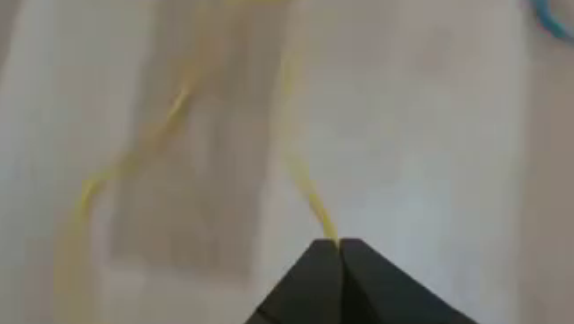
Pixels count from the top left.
pixel (349, 164) depth value:
19 cm.
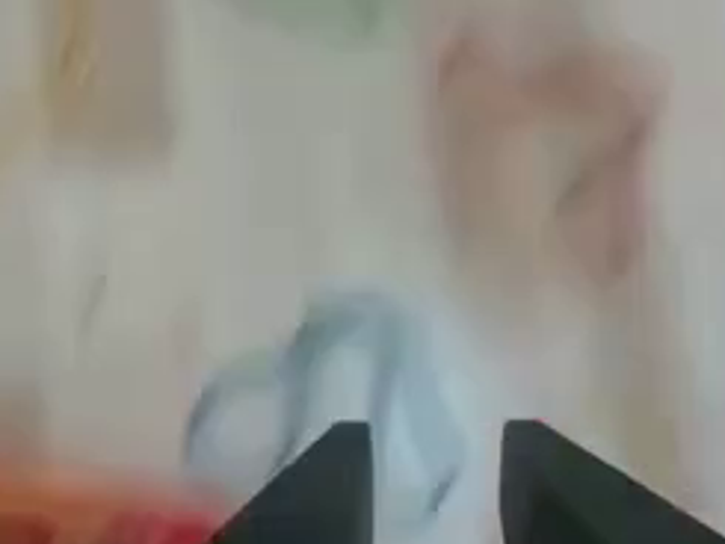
pixel (679, 78) depth value:
38 cm.
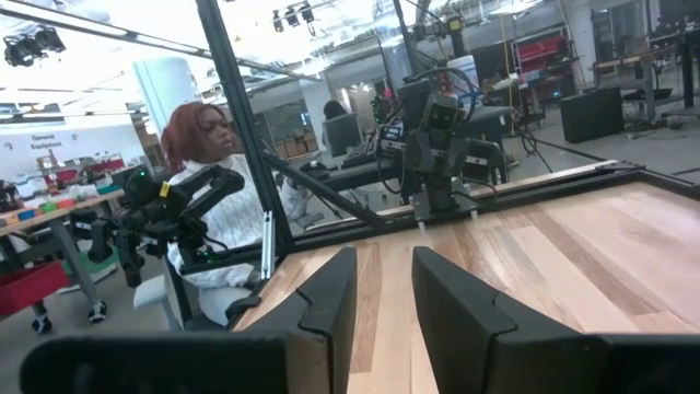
pixel (564, 161) depth value:
365 cm.
